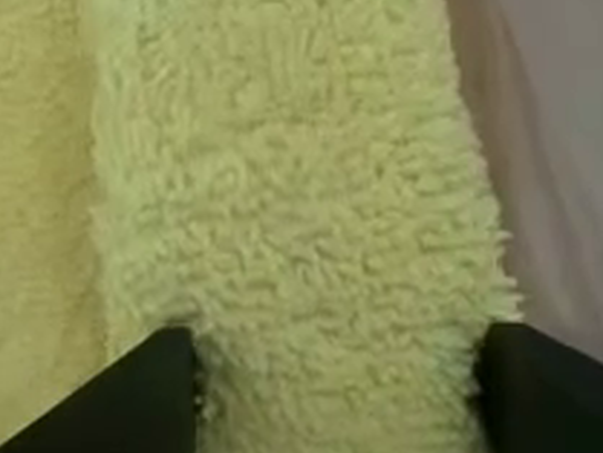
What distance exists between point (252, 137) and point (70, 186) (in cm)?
3.1

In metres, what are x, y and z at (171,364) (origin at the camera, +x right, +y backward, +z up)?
(-0.013, -0.094, -0.014)

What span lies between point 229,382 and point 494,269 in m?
0.033

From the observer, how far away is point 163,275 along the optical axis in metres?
0.109

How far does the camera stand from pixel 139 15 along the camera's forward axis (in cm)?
11.7

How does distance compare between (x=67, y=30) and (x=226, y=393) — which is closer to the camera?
(x=226, y=393)

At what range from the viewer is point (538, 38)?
11.7 cm

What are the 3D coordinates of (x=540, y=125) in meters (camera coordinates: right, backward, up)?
(0.029, -0.115, 0.012)

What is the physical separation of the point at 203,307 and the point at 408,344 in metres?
0.024

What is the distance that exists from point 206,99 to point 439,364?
0.042m

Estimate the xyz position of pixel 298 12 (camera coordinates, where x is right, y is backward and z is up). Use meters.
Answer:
(-0.001, -0.115, 0.026)

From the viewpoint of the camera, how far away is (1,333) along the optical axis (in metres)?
0.126

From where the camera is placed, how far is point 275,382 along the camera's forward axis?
10.6 centimetres

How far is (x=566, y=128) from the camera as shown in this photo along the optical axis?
0.114 metres

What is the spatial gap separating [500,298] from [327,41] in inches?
1.45

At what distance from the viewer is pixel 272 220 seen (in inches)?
4.28

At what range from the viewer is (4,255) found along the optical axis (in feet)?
0.419

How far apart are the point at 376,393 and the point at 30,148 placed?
60 millimetres

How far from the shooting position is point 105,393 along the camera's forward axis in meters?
0.085
